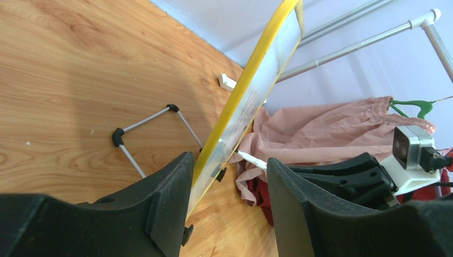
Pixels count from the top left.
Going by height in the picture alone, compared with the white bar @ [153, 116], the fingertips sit lower.
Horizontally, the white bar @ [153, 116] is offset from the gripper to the left.
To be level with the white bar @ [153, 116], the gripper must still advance 166 millimetres.
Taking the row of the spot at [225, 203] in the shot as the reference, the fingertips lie above it.
